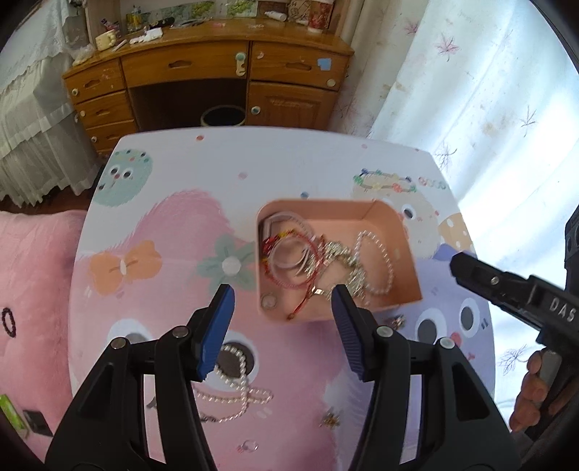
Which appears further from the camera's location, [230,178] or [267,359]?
[230,178]

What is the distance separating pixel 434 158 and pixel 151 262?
1.901 feet

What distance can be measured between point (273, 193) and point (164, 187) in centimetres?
15.5

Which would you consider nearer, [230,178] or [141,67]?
[230,178]

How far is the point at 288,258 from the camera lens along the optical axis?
0.25 meters

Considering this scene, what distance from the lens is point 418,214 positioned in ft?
1.06

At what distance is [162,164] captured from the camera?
0.966 ft

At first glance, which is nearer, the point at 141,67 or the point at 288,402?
the point at 288,402

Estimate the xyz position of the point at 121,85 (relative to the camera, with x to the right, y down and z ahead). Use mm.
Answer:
(-632, -551, 556)

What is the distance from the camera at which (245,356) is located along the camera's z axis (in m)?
0.20

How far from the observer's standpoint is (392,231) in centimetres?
25.9

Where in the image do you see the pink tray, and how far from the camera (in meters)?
(402, 240), 0.241 meters

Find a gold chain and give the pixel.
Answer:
[344, 257]

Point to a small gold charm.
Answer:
[331,420]

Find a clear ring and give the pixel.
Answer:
(248, 446)

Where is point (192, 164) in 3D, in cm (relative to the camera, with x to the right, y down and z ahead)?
(-13.6, -9.4, 30.1)

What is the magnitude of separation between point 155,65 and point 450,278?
1.00 meters

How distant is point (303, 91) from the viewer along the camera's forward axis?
2.310ft

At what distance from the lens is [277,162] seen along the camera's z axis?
1.064 ft

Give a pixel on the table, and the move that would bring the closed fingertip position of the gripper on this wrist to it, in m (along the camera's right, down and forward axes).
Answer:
[274,159], offset (-0.014, -0.137, 0.196)

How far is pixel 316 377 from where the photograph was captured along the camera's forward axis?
0.20 meters

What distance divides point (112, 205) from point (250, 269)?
8.89 inches

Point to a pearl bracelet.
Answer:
(380, 261)
